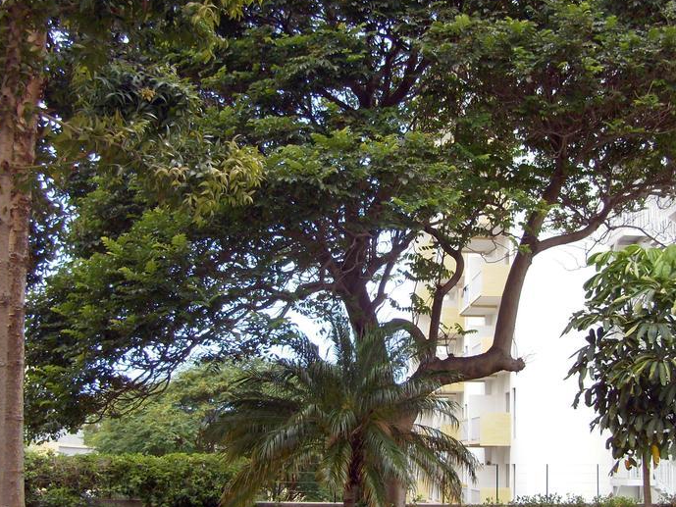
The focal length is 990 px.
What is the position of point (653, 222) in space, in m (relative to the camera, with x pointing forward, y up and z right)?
(30.11, 0.96, 9.69)

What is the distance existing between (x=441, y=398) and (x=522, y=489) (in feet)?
55.5

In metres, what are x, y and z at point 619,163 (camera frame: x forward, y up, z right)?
(16.69, 1.53, 4.78)

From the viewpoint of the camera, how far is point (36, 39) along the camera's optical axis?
10.5 metres

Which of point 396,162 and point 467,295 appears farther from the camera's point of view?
point 467,295

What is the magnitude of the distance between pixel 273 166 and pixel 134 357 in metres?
4.31

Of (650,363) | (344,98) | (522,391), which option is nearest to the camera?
(650,363)

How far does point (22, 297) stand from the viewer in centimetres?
1118

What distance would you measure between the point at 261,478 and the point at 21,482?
4.02 m

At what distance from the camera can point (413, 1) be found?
15648 mm

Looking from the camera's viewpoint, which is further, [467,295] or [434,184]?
[467,295]

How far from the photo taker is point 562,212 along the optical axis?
731 inches

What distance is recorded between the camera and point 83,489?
21.7 m

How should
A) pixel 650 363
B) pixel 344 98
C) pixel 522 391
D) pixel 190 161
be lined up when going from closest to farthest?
pixel 190 161
pixel 650 363
pixel 344 98
pixel 522 391

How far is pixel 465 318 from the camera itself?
131ft

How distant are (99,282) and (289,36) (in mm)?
4865

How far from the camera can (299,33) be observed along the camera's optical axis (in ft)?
51.5

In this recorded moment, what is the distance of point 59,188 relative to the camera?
13178 millimetres

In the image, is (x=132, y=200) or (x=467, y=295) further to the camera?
(x=467, y=295)

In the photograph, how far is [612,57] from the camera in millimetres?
14230

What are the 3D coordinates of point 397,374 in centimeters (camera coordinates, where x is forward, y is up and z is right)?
(1473, -180, 89)

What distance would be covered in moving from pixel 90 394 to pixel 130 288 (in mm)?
2354

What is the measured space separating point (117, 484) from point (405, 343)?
9958 millimetres
